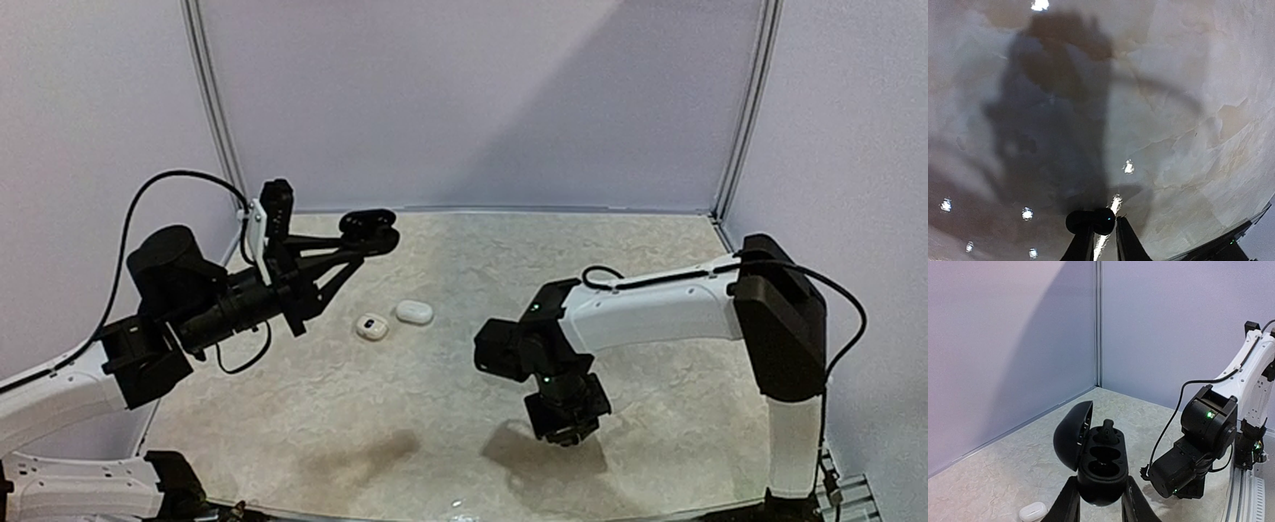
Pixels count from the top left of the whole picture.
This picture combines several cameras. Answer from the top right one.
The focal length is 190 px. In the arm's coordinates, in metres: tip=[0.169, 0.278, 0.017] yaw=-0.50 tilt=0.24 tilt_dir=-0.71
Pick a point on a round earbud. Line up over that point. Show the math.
Round earbud: pixel (1090, 220)
Going straight down, the gripper lands at: (1104, 225)
Gap right in the image ≈ -0.007 m
Gap up in the image ≈ 0.005 m
Image right, in the arm's axes = (cos(yaw), sin(yaw)) = (cos(-0.50), sin(-0.50)) = (0.878, -0.479)
Image up, in the arm's axes = (-sin(yaw), cos(yaw)) = (0.479, 0.878)
Move = gap right × image right + gap up × image up = -0.007 × (0.878, -0.479) + 0.005 × (0.479, 0.878) = (-0.004, 0.008) m
Goal = tip + move = (0.169, 0.278) + (-0.004, 0.008) = (0.165, 0.286) m
Distance to move = √((-0.004)² + 0.008²) = 0.009 m
Lined up before moving (within 0.02 m)? 0.009 < 0.02, so yes
